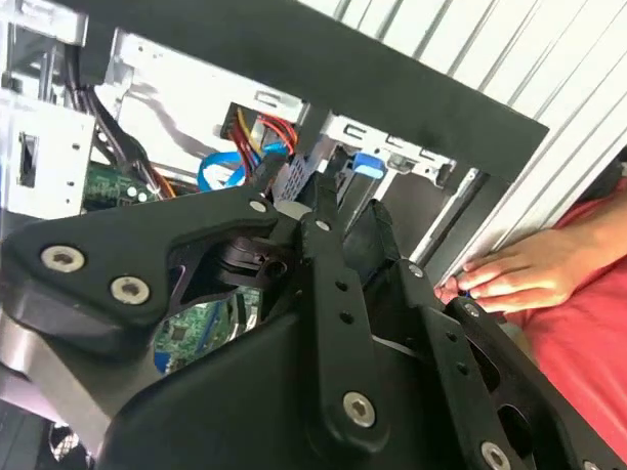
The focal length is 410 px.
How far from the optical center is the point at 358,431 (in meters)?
0.062

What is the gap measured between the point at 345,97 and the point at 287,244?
101 millimetres

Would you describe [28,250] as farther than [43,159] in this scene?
No

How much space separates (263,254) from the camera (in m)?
0.119

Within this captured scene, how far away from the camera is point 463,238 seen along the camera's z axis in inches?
10.16

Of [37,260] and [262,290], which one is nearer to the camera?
[37,260]

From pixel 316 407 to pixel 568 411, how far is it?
6.8 cm

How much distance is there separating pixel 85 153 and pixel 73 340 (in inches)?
6.06

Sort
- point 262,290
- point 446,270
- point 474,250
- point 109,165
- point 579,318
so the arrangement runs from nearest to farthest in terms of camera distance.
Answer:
1. point 262,290
2. point 446,270
3. point 109,165
4. point 474,250
5. point 579,318

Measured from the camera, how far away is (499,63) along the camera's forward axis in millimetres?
382

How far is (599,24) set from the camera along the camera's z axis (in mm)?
377

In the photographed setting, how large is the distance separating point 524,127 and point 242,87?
0.152m

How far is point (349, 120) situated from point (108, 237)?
14.9cm

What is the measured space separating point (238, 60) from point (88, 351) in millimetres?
141

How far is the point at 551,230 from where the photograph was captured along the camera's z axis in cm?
51.6

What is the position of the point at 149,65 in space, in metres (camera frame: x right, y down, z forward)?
(-0.069, -0.072, 0.169)

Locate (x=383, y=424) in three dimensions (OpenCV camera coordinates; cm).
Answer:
(1.1, 3.1, 6.5)

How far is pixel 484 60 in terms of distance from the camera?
1.237ft

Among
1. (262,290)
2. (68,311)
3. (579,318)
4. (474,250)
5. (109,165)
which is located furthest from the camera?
(579,318)

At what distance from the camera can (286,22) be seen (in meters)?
0.167

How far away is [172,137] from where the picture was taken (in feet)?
1.190

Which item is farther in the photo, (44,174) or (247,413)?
(44,174)

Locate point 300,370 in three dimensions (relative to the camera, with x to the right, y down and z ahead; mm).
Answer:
(-2, 25, 75)
